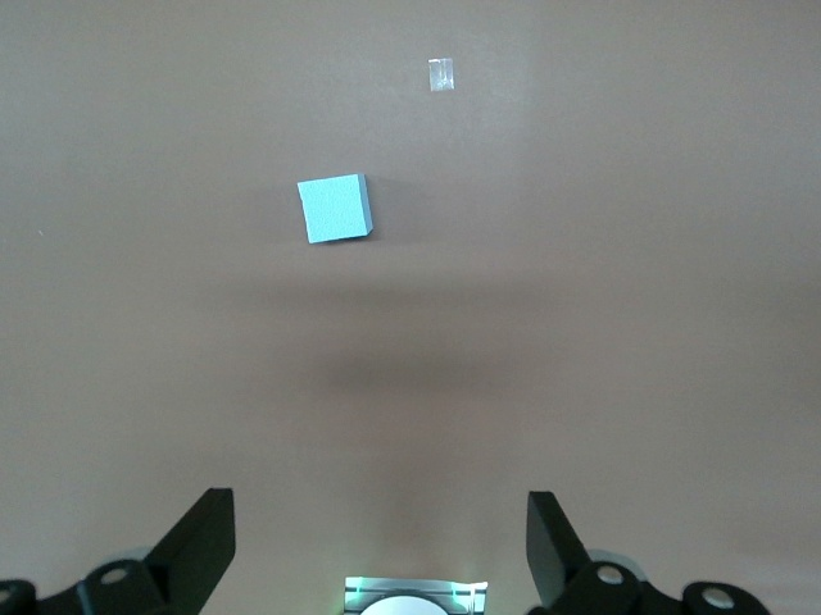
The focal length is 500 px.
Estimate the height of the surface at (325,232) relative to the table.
2 inches

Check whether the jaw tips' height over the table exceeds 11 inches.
yep

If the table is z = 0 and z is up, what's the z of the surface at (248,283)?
0 inches

